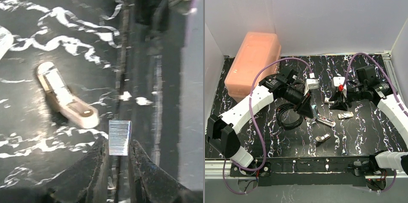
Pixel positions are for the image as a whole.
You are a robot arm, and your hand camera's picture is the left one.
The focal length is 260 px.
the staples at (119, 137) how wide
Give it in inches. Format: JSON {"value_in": 0.5}
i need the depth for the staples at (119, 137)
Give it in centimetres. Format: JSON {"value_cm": 14.4}
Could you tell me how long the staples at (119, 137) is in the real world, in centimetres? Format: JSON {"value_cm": 2.0}
